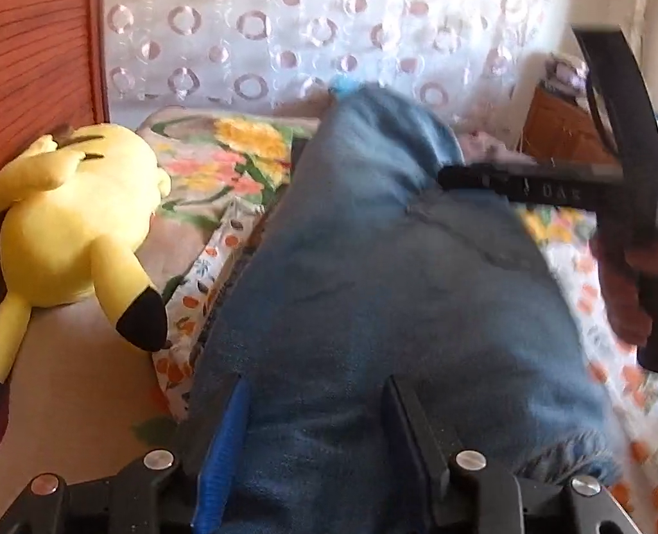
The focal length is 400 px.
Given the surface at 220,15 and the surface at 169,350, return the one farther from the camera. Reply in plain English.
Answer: Between the surface at 169,350 and the surface at 220,15, the one that lies farther from the camera is the surface at 220,15.
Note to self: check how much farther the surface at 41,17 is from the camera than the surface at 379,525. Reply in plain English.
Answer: The additional distance from the camera to the surface at 41,17, beyond the surface at 379,525, is 38.1 centimeters.
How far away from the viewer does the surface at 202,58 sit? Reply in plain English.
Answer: From the lens, the surface at 202,58 is about 159.4 centimeters away.
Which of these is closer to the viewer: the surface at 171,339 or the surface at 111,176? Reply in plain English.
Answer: In the depth comparison of the surface at 171,339 and the surface at 111,176, the closer one is the surface at 171,339.
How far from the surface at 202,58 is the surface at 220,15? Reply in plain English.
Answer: Straight-line distance, the surface at 220,15 to the surface at 202,58: 22.8 centimeters.
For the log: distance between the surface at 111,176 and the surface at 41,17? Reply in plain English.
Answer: Going straight from the surface at 111,176 to the surface at 41,17 covers 39.2 centimeters.
